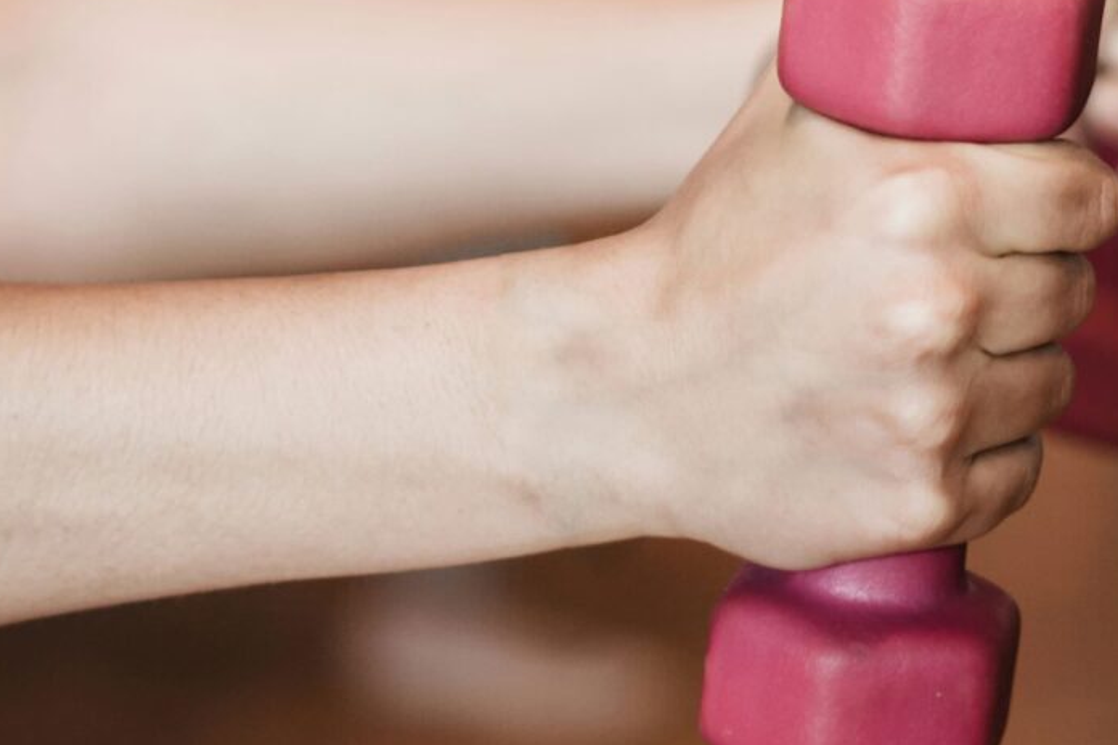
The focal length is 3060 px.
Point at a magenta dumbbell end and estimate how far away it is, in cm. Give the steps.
Location: (942, 23)
Edge pixels: (784, 7), (1097, 36)
Size in pixels = sqrt((1097 - 784)^2 + (36 - 7)^2) = 314 px
Physical size ≈ 6.2 cm
Depth = focal length * physical size / size in pixels = 3060 * 6.2 / 314 = 60.4 cm
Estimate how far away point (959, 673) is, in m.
0.654
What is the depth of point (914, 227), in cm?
59.6
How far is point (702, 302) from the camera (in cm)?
61.9
